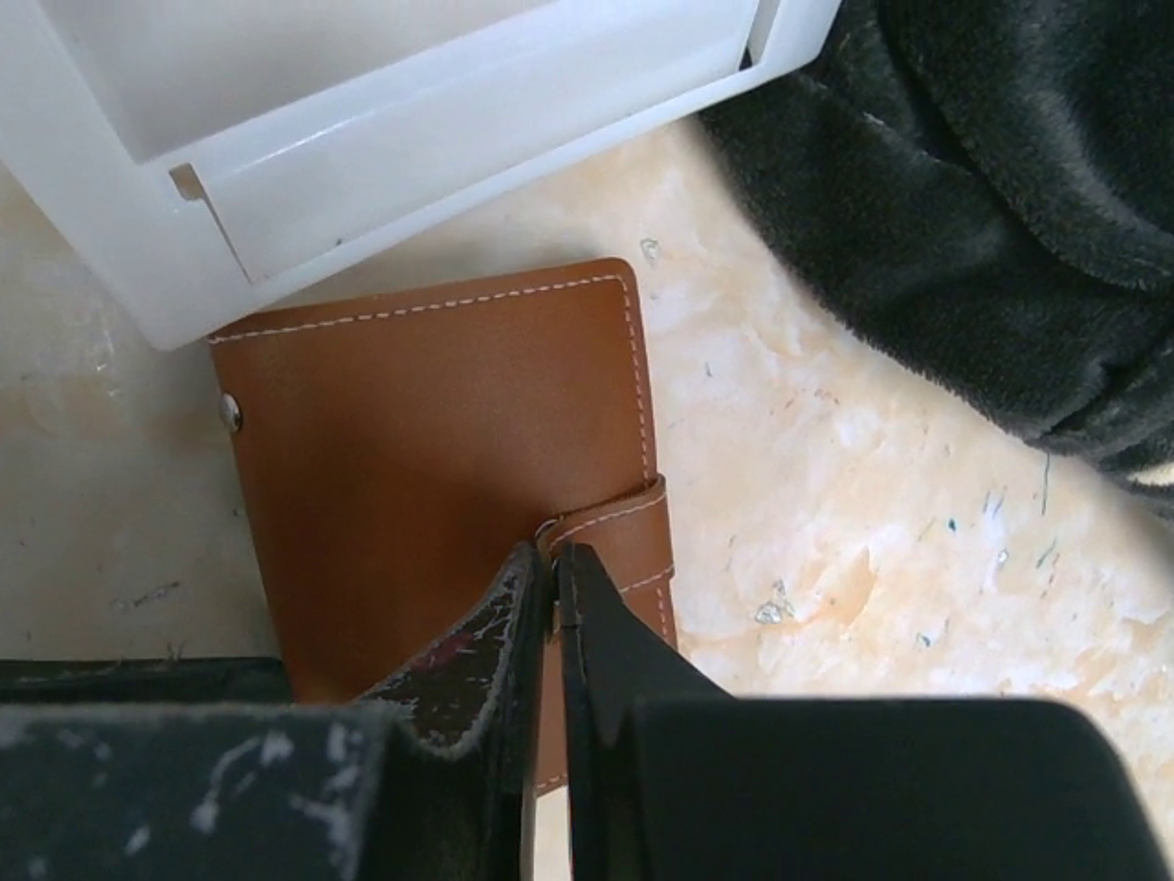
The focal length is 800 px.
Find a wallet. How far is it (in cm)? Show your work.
Location: (437, 408)
Endpoints: (248, 517), (654, 445)
Size in the image = √((654 − 248)² + (517 − 445)²) = 412 px
Actual size ≈ 7.7 cm
Distance from the camera = focal length × actual size ÷ size in the image = 800 × 7.7 ÷ 412 = 15.0 cm
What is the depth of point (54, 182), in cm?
8.0
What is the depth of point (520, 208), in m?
0.16
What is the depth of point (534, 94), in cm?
11.4
